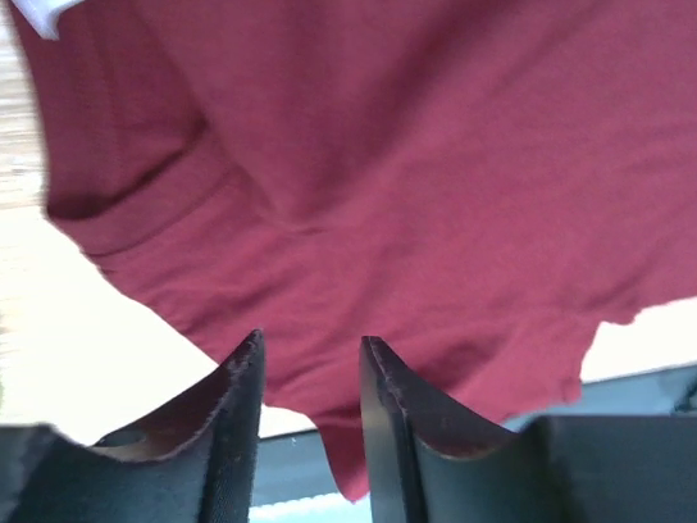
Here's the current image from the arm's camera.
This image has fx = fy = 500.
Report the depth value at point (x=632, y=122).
8.4in
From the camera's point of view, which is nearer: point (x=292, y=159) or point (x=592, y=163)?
point (x=292, y=159)
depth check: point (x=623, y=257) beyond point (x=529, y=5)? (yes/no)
yes
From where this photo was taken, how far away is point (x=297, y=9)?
6.0in
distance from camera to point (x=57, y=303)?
8.5in
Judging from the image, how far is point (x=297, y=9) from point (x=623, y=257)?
8.6in
